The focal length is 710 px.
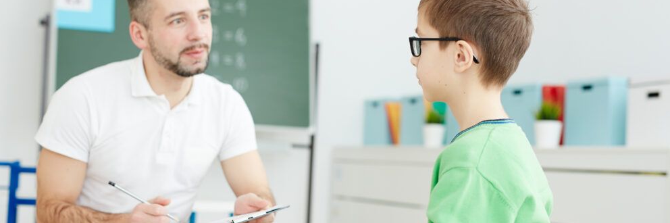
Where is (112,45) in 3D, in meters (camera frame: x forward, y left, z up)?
(2.95, 0.92, 0.27)

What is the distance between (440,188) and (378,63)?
288 centimetres

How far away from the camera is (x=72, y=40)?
2871 mm

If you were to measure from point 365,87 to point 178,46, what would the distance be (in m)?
2.20

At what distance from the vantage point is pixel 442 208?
37.5 inches

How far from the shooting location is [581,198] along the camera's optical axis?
240 cm

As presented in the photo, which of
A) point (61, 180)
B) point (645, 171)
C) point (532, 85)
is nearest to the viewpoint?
point (61, 180)

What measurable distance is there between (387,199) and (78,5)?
1.57 meters

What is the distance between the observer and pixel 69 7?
2.86 meters

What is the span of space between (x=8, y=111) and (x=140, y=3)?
153 centimetres

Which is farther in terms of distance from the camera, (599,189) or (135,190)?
(599,189)

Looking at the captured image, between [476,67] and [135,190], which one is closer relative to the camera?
[476,67]

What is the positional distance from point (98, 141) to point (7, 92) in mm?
1560

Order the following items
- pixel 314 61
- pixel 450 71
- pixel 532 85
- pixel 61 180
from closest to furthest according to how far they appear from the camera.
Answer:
1. pixel 450 71
2. pixel 61 180
3. pixel 532 85
4. pixel 314 61

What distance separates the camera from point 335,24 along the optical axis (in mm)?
3692

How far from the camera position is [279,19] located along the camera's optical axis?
331 cm

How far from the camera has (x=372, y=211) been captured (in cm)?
337

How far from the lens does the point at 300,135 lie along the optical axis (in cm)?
363

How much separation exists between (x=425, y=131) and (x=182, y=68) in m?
1.71

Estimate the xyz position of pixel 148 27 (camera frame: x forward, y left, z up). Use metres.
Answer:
(1.70, 0.45, 0.20)

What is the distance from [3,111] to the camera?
2936 mm

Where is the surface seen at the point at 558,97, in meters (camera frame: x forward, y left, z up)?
(2.76, -0.86, 0.05)
